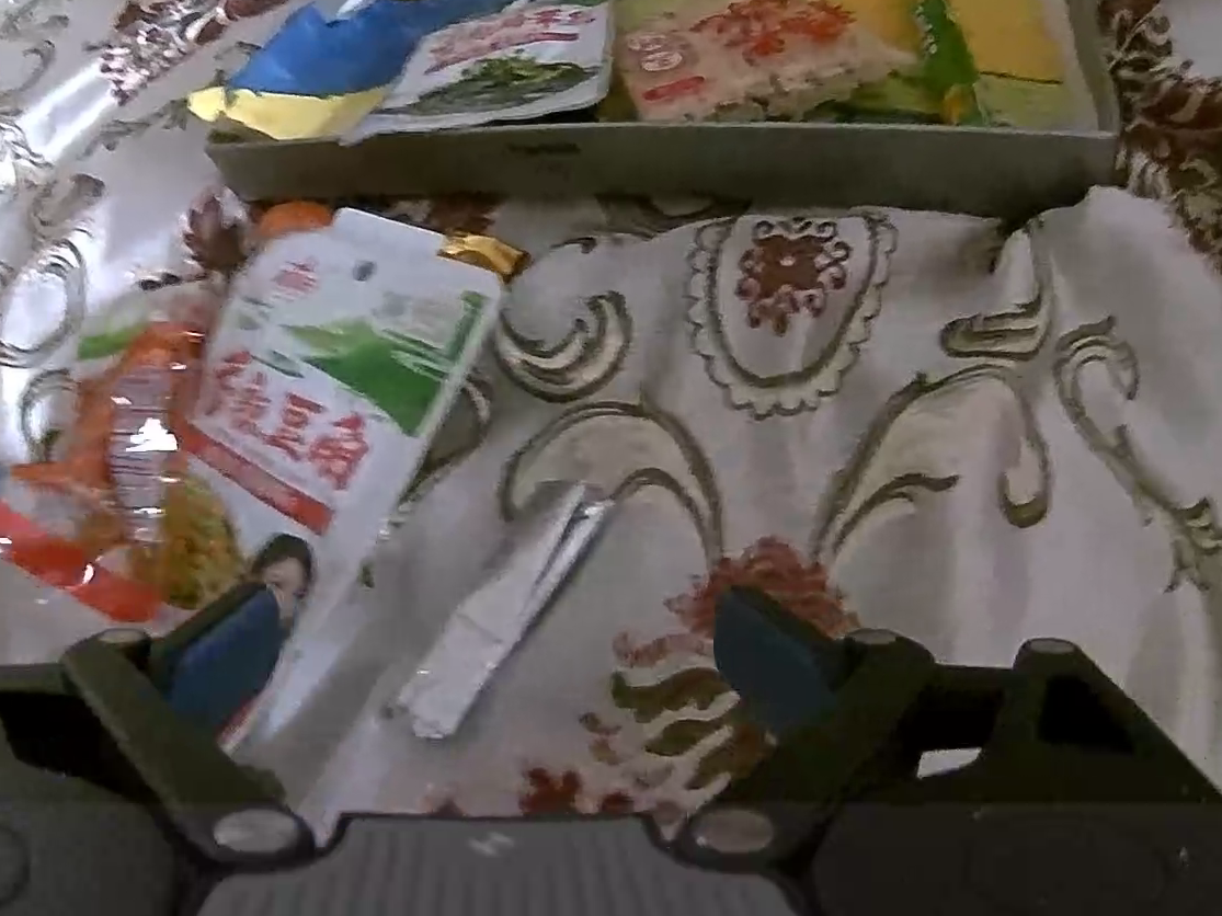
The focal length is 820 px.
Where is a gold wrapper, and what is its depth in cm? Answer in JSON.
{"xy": [481, 252], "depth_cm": 26.0}
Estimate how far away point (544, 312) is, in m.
0.237
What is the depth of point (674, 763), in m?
0.162
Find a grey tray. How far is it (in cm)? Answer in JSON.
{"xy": [651, 175], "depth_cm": 24.9}
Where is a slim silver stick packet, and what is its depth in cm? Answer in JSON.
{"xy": [509, 625], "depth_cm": 19.3}
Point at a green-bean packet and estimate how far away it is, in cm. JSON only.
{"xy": [509, 60], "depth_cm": 29.7}
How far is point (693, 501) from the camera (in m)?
0.192
